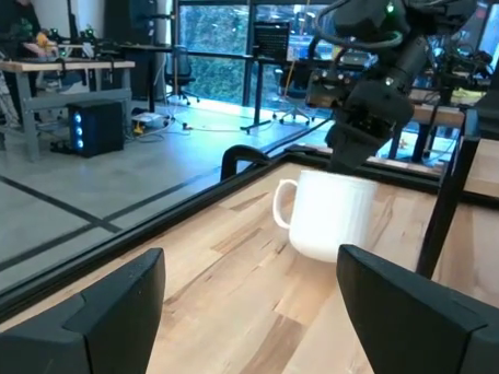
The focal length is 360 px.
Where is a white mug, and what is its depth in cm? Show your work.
Position in the image: (331, 217)
Edges: (312, 257), (329, 173)
Span in pixels = √((329 - 312)² + (257 - 173)²) = 86 px
Physical span ≈ 9.6 cm
Depth = focal length × physical span / span in pixels = 360 × 9.6 / 86 = 40.2 cm
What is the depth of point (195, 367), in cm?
28.7
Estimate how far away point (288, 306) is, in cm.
36.1
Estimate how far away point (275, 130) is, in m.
4.498
